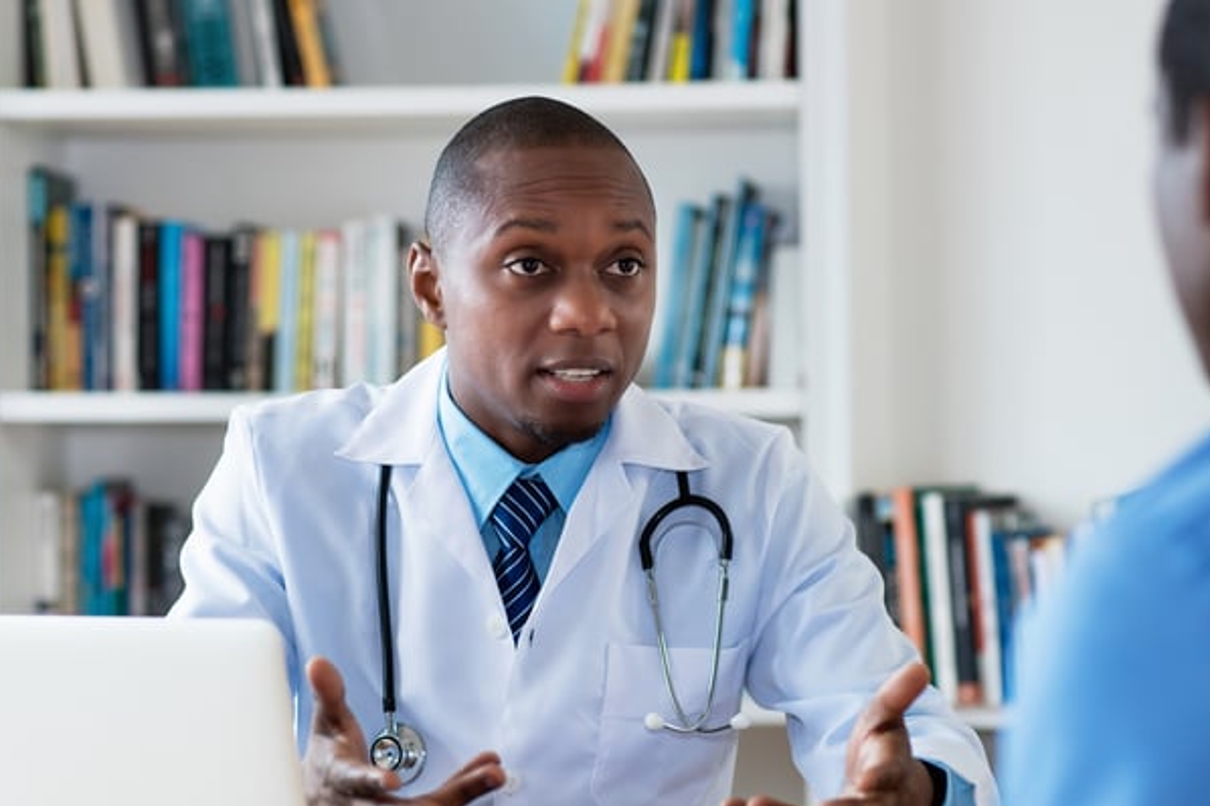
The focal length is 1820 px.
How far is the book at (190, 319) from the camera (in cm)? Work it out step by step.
Endpoints: (194, 231), (190, 390)
Physical size ≈ 23.9 cm
Size in the image = √((194 − 190)² + (390 − 231)²) = 159 px
Distance = focal length × physical size ÷ size in the image = 1820 × 23.9 ÷ 159 = 273.6 cm
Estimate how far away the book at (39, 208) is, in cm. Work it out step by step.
Endpoints: (45, 166), (45, 387)
Physical size ≈ 33.4 cm
Size in the image = 387 − 166 = 221 px
Distance = focal length × physical size ÷ size in the image = 1820 × 33.4 ÷ 221 = 275.1 cm
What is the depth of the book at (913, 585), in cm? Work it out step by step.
Endpoints: (910, 487), (924, 661)
Physical size ≈ 25.4 cm
Size in the image = √((924 − 910)² + (661 − 487)²) = 175 px
Distance = focal length × physical size ÷ size in the image = 1820 × 25.4 ÷ 175 = 264.2 cm
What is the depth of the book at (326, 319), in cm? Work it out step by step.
Endpoints: (329, 231), (325, 388)
Physical size ≈ 23.5 cm
Size in the image = √((329 − 325)² + (388 − 231)²) = 157 px
Distance = focal length × physical size ÷ size in the image = 1820 × 23.5 ÷ 157 = 272.4 cm
